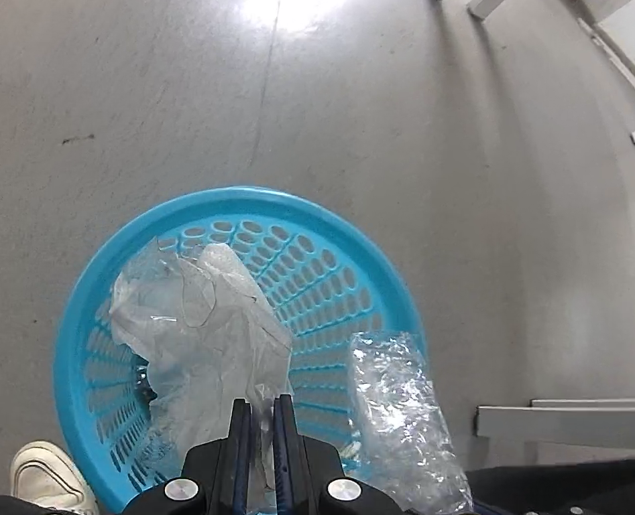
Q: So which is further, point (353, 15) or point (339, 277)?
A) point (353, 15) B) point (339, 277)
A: A
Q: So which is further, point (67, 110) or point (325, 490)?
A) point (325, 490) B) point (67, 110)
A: B
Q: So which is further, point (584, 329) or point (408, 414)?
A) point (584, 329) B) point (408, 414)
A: A
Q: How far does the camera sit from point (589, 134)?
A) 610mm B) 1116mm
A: B
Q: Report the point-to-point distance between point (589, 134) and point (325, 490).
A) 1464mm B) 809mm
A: A
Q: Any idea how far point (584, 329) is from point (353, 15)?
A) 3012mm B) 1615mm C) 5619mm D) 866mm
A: D
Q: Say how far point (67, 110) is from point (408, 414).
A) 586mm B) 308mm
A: A
